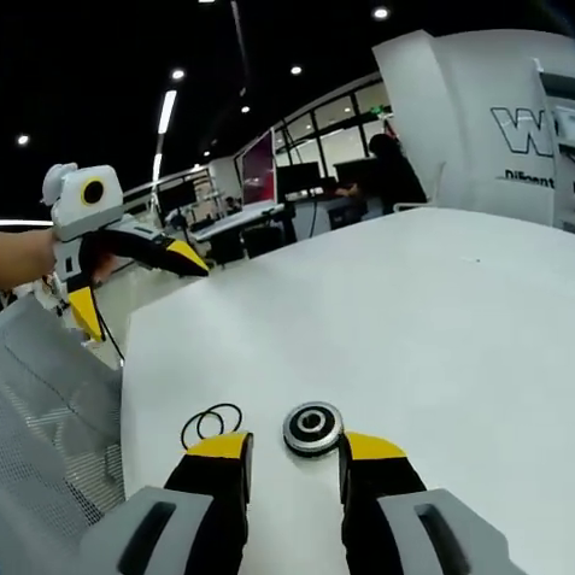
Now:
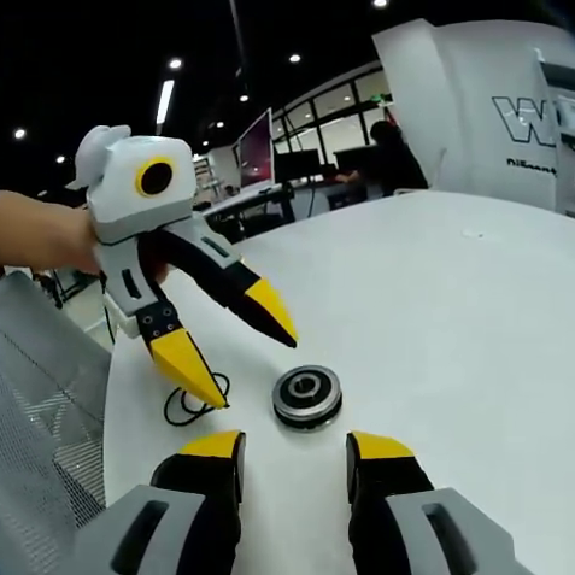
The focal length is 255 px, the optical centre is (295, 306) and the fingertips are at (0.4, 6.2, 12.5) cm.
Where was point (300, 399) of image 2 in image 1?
[308, 433]
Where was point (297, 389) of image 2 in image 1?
[304, 425]
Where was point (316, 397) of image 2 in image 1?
[321, 432]
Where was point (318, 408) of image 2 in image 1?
[323, 441]
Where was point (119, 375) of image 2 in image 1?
[134, 398]
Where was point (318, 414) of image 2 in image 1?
[323, 447]
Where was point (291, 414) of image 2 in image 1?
[299, 446]
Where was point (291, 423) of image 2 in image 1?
[299, 453]
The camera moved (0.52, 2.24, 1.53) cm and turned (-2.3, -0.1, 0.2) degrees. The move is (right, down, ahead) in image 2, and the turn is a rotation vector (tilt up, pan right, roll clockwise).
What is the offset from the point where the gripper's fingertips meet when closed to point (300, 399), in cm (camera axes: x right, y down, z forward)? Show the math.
In image 1: (308, 433)
Lens distortion: too large to triangulate
Depth ≈ 13.7 cm
Right of the camera ≈ 0.3 cm
Down from the camera ≈ 5.2 cm
From the fingertips = (right, down, depth) - fingertips = (0.3, 5.2, 13.7) - (0.4, 6.2, 12.5) = (-0.1, -1.0, 1.2) cm
Between the fingers? maybe
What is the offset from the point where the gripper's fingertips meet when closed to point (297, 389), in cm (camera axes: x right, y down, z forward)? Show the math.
In image 1: (304, 425)
Lens distortion: too large to triangulate
Depth ≈ 14.5 cm
Right of the camera ≈ 0.1 cm
Down from the camera ≈ 4.9 cm
From the fingertips = (right, down, depth) - fingertips = (0.1, 4.9, 14.5) - (0.4, 6.2, 12.5) = (-0.3, -1.3, 2.0) cm
Between the fingers? no
